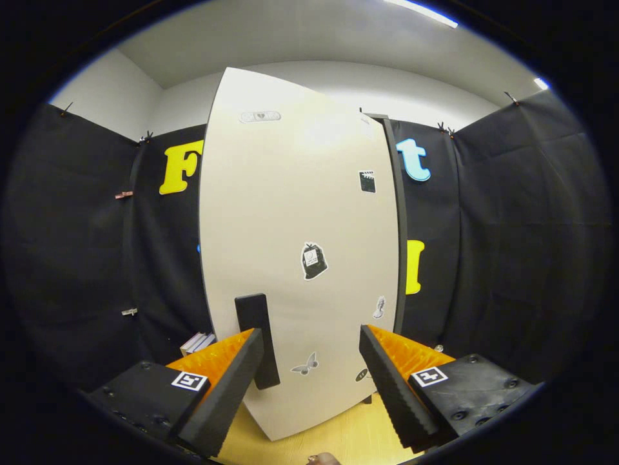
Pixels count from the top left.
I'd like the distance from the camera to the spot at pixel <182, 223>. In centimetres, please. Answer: 82.0 centimetres.
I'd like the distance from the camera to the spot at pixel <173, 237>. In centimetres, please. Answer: 81.5 centimetres.
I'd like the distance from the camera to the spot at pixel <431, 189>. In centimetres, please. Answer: 93.8 centimetres.
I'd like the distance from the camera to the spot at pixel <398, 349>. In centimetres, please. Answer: 9.8 centimetres.
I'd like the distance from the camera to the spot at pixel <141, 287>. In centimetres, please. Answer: 77.7 centimetres.
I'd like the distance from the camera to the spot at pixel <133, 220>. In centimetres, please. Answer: 79.4 centimetres.
